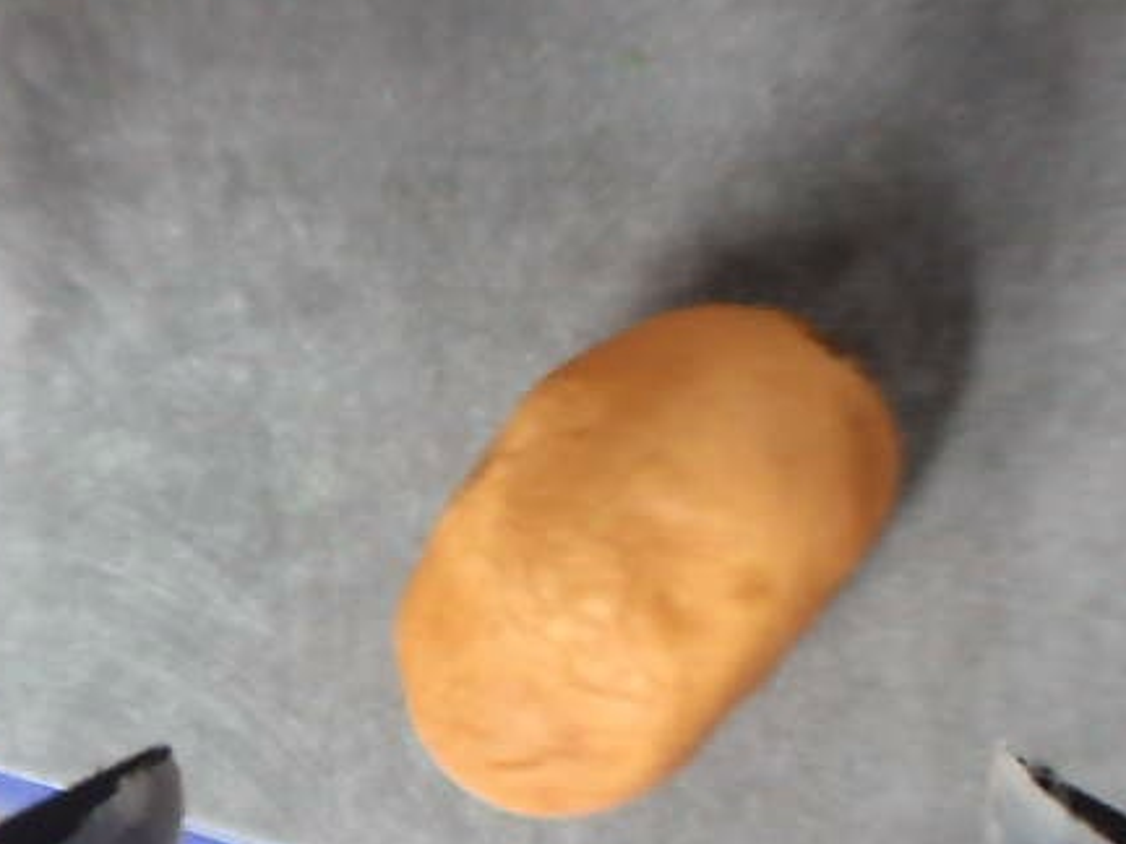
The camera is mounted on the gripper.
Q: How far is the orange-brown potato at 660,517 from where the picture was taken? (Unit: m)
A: The depth is 0.16 metres.
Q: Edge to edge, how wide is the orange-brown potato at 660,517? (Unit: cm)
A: Around 5 centimetres across.
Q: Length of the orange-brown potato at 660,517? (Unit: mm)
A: 88 millimetres or so.
